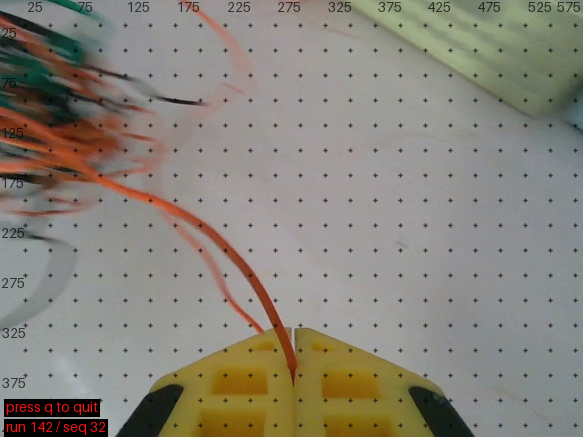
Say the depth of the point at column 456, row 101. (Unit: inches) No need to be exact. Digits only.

10

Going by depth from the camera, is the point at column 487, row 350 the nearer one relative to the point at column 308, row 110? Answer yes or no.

yes

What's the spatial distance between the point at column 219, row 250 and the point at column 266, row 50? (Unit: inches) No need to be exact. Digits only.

7

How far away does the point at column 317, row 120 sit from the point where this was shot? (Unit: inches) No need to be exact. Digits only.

10

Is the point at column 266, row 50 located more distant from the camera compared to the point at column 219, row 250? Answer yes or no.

yes

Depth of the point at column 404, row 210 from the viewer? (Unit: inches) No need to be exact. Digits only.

9

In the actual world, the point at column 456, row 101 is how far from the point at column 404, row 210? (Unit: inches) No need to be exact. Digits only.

4

